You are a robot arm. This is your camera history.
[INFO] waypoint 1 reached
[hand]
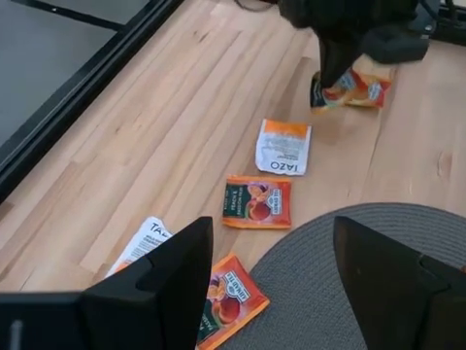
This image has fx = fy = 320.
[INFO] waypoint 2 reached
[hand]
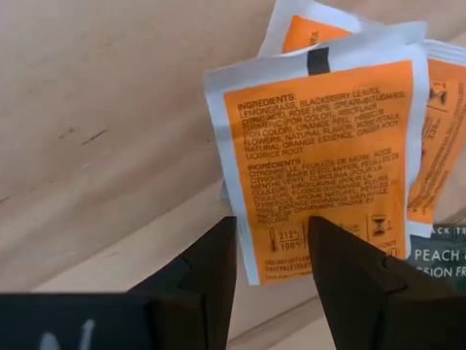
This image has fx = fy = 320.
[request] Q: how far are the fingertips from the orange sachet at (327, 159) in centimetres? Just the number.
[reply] 3.1
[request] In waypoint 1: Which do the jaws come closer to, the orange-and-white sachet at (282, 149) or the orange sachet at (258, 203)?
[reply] orange sachet
